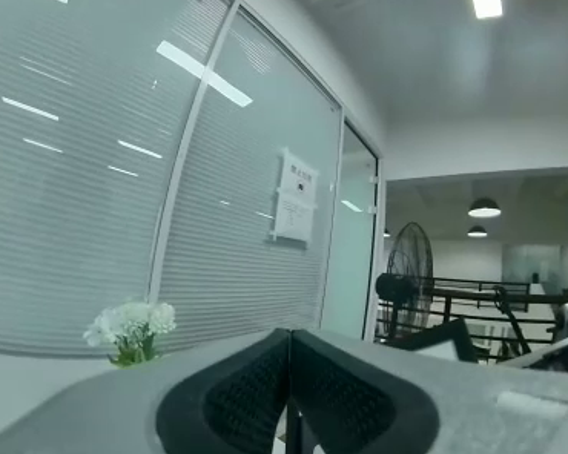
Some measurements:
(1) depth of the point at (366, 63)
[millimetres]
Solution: 2008
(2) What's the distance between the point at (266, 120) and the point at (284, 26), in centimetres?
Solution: 75.1
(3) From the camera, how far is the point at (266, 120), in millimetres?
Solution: 1110
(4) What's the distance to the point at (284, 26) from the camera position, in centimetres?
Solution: 119.7
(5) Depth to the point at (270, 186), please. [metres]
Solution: 1.144
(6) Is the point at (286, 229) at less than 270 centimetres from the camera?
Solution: yep
